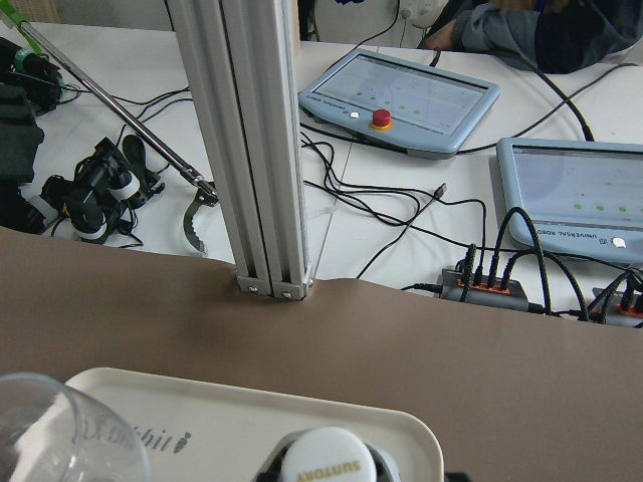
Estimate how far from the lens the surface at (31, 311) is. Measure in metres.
approx. 0.439 metres
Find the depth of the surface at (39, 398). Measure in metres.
approx. 0.180 metres
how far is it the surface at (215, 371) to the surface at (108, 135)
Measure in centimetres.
approx. 58.2 centimetres
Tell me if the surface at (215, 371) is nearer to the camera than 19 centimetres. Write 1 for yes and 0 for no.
0
